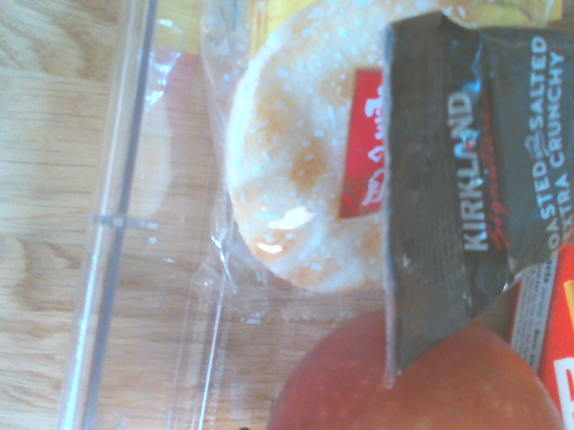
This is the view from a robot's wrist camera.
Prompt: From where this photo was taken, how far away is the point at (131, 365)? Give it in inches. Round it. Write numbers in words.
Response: Seven inches.

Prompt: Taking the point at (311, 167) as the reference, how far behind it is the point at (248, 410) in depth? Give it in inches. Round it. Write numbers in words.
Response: Two inches.

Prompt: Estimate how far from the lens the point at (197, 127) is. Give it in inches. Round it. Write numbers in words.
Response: Seven inches.

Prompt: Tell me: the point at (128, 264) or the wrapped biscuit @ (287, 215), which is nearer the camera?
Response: The wrapped biscuit @ (287, 215).

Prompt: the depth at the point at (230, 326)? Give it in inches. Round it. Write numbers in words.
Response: Seven inches.

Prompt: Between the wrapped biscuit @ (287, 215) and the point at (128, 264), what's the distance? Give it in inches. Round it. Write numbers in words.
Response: Three inches.

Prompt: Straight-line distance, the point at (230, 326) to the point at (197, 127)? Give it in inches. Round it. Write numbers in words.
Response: Three inches.

